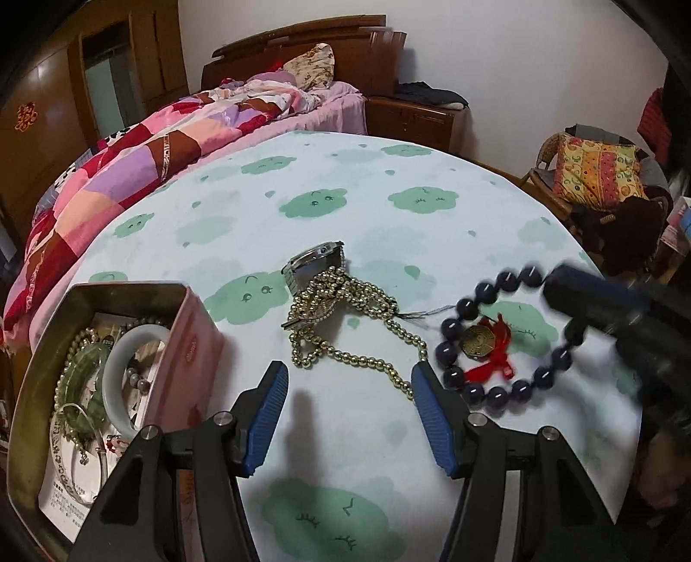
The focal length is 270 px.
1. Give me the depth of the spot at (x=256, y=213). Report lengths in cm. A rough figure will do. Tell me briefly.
It's roughly 24 cm from the lens.
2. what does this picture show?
a gripper is reaching over a table in a bedroom, with a watch, beaded jewelry and an open box of trinkets on it.
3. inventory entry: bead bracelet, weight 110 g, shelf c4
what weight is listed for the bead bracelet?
the listed weight is 110 g.
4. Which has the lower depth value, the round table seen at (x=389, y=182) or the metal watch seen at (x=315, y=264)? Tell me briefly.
That's the metal watch.
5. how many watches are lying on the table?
there's one watch on the table.
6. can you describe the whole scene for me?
it's a bedroom with a table covered in a pale cloth printed with green clouds, holding a string of gold-colored beads, a watch, a dark bead bracelet and an open box of jewelry. behind it there's a bed with a colorful patchwork-style blanket and a dark wooden headboard, and a chair with a patterned cushion sits off to the right. black gripper fingers with blue pads stick into view from the bottom.
